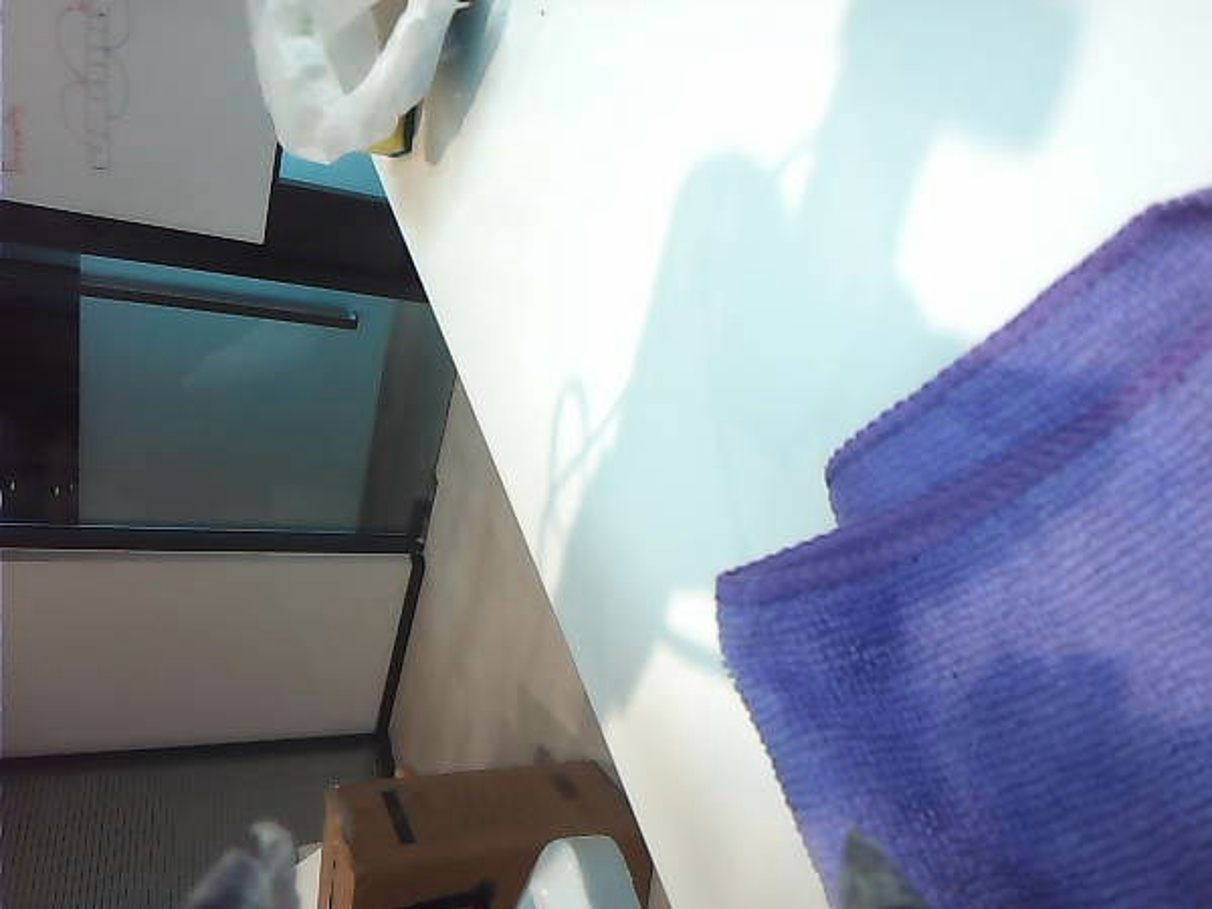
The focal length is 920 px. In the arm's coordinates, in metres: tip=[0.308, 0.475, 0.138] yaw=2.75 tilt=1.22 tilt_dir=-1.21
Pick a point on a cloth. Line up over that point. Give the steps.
Cloth: pixel (1021, 675)
Where the gripper would land: (1084, 806)
Gap right in the picture ≈ -0.007 m
Gap up in the picture ≈ 0.018 m
Picture right, in the arm's axes = (cos(yaw), sin(yaw)) = (cos(2.75), sin(2.75)) = (-0.924, 0.382)
Picture up, in the arm's axes = (-sin(yaw), cos(yaw)) = (-0.382, -0.924)
Move = gap right × picture right + gap up × picture up = -0.007 × (-0.924, 0.382) + 0.018 × (-0.382, -0.924) = (0.000, -0.019) m
New position = tip + move = (0.308, 0.475) + (0.000, -0.019) = (0.308, 0.456) m
Distance to move = √(0.000² + (-0.019)²) = 0.019 m
Lined up already (within 0.02 m)? 0.019 < 0.02, so yes
